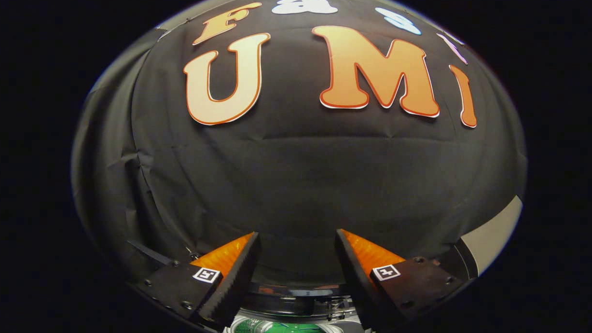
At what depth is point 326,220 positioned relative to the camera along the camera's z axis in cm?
41.7

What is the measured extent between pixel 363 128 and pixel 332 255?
1.587 ft

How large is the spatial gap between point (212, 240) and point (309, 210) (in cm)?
50.9

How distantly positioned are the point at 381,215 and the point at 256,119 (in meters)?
0.460

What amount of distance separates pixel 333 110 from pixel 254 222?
0.441m

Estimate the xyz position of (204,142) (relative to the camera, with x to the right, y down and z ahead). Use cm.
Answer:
(-27.4, -8.3, 40.2)

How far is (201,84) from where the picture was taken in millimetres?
339

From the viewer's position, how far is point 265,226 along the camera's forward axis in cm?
45.8

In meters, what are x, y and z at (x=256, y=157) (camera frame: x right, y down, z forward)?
(-0.099, -0.028, 0.387)

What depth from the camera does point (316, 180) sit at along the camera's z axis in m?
0.384

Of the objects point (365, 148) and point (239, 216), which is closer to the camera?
point (365, 148)

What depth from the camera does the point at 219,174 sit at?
1.396ft

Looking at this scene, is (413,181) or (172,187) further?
(172,187)

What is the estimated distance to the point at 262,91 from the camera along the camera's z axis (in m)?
0.335

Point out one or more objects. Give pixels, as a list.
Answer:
- washer [294,302]

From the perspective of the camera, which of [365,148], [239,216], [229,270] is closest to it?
[229,270]

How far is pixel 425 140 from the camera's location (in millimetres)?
309

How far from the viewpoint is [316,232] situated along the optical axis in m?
0.435
